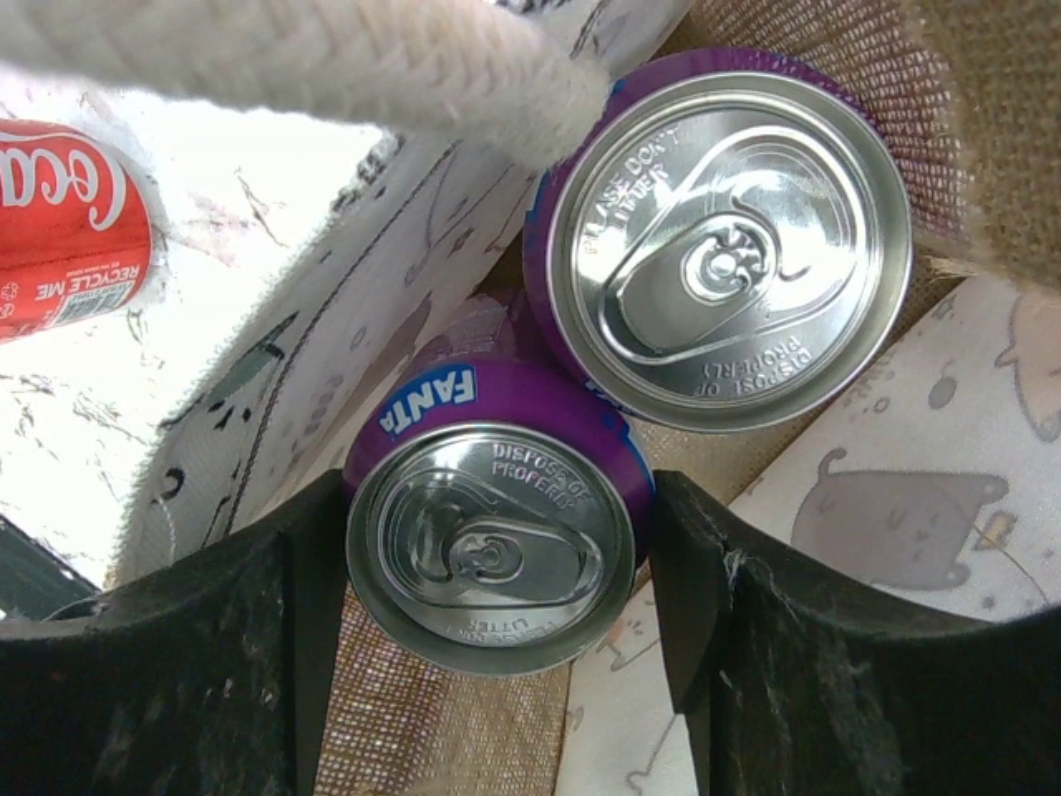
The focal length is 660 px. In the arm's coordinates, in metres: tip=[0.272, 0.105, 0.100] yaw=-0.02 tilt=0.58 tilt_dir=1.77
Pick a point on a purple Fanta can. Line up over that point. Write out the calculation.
Purple Fanta can: at (489, 536)
Spot straight below the gripper: (503, 481)
Offset right in the image: about 0.003 m
Offset up in the image: about 0.005 m (measured parallel to the ground, though from here the point appears below the landing spot)
Image right, in the arm's axes = (cos(yaw), sin(yaw)) = (cos(-0.02), sin(-0.02)) = (1.000, -0.020)
Image up, in the arm's axes = (-sin(yaw), cos(yaw)) = (0.020, 1.000)
Move = offset right * image right + offset up * image up = 0.003 * (1.000, -0.020) + 0.005 * (0.020, 1.000) = (0.003, 0.005) m
New position = tip + move = (0.272, 0.105) + (0.003, 0.005) = (0.275, 0.110) m
Length of the move = sqrt(0.003^2 + 0.005^2) = 0.006 m
Lined up before the move (within 0.02 m)? 0.006 < 0.02, so yes
